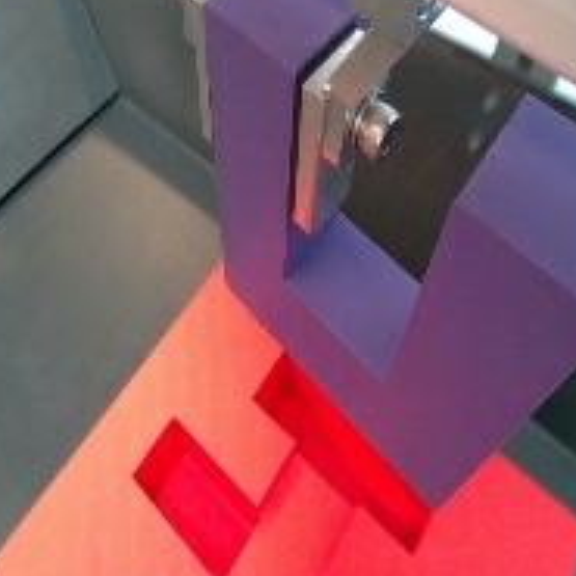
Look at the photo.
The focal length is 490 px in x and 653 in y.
Work out whether the spot at pixel column 144, row 144 or the spot at pixel column 244, row 203 is the more distant one.
=> the spot at pixel column 144, row 144
Work out whether the spot at pixel column 126, row 499 or the spot at pixel column 484, row 312 is the more distant one.
=> the spot at pixel column 126, row 499
Work out whether the spot at pixel column 169, row 191 or the spot at pixel column 244, row 412 is the more distant one.
=> the spot at pixel column 169, row 191
